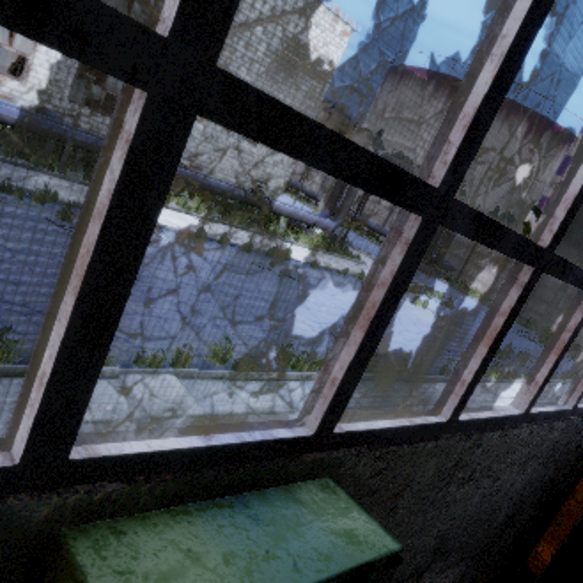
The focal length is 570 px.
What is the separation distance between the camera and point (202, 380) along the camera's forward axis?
9.24m

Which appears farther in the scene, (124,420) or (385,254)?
(124,420)

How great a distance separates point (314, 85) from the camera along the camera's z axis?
32.0m

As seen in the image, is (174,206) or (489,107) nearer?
(489,107)

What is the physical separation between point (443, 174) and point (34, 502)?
1.83 meters

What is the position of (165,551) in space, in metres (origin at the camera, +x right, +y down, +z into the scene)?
(-0.41, 0.85, 1.81)

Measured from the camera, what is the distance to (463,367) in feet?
11.3

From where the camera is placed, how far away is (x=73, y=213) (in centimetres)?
1422

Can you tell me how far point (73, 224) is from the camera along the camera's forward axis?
47.5 ft

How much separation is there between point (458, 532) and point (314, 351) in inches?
333

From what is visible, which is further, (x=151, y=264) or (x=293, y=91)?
(x=293, y=91)

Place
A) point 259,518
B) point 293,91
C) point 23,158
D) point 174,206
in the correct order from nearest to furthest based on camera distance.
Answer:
point 259,518, point 23,158, point 174,206, point 293,91

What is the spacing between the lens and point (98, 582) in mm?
1594

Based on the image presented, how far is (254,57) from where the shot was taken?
1135 inches

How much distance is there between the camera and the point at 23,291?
9560 mm

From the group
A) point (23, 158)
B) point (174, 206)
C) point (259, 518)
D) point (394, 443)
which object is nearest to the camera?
point (259, 518)

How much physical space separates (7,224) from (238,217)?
562 inches

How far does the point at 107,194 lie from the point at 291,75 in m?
31.3

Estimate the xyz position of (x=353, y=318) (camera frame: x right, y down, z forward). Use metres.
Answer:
(0.27, 0.12, 2.46)

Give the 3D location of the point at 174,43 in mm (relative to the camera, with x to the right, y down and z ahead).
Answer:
(-266, -565, 1346)

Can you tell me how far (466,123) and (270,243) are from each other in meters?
22.1

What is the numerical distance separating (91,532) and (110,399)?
608 centimetres

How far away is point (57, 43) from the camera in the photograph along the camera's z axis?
1195 millimetres
